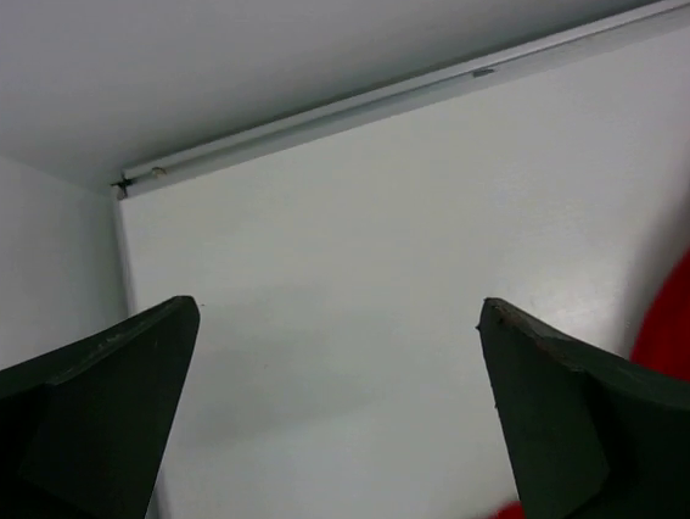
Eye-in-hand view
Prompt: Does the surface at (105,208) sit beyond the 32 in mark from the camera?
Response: nope

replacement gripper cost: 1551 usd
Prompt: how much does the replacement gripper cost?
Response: 1551 usd

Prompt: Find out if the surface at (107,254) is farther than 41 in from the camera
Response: nope

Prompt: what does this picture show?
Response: two dark gripper fingers reach in over a plain white surface with a raised edge, and there's a bit of something red at the right.

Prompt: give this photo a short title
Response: gripper over a white surface

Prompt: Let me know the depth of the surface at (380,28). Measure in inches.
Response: ~15.2 in

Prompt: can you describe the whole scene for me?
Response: a mostly empty white surface fills the view, with a pale strip running along its top edge to a corner at the left. two dark gripper fingers come in from the lower left and lower right. something red is partly in view at the right and bottom edges.

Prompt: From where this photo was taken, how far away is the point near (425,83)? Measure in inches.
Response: ~17.5 in

